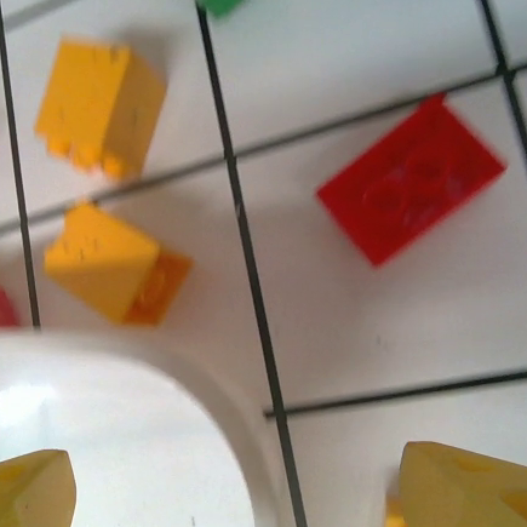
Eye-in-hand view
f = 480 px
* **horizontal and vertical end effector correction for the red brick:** Right by 5.4 centimetres and up by 3.9 centimetres.
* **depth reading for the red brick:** 14.6 centimetres.
